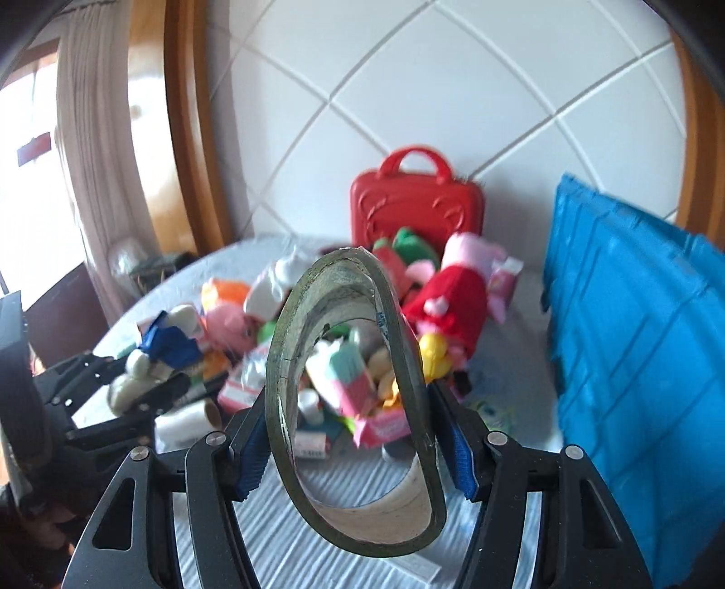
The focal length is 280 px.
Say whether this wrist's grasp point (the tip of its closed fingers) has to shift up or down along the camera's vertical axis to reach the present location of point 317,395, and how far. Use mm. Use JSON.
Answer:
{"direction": "down", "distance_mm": 71}

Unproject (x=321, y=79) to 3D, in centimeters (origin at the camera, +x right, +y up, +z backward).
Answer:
(-9.7, 63.5, -57.4)

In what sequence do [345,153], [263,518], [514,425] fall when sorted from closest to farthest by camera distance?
[263,518] < [514,425] < [345,153]

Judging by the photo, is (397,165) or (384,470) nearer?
(384,470)

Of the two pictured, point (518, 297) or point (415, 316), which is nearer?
point (415, 316)

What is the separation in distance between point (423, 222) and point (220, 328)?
43.2 centimetres

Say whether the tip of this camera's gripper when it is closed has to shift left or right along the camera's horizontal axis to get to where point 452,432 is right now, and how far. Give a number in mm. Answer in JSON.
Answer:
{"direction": "right", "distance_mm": 31}

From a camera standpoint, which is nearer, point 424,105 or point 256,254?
point 424,105

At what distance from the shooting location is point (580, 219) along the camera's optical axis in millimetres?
261

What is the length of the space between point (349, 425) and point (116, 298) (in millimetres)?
1618

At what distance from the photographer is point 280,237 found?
3.002 ft

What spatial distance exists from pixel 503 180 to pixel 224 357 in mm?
730

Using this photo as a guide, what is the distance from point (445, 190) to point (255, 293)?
1.314ft

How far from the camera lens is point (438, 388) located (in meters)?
0.105

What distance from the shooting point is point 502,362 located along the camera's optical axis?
1.390ft

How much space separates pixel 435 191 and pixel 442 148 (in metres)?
0.206

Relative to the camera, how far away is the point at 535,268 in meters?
0.676

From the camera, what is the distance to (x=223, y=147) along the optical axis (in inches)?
31.36

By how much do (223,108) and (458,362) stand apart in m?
1.031

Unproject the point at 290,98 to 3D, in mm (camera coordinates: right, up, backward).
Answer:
(-195, 621, -633)

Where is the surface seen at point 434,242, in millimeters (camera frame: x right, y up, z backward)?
(160, 141, -554)

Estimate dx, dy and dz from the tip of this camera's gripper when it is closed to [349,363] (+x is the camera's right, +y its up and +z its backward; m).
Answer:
(-0.010, -0.022, -0.174)

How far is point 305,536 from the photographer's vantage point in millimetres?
236

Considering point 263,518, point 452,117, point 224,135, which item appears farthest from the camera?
point 224,135

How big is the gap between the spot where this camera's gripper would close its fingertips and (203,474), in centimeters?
8.3

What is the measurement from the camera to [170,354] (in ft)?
0.543

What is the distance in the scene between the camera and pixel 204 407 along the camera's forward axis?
31.7 centimetres
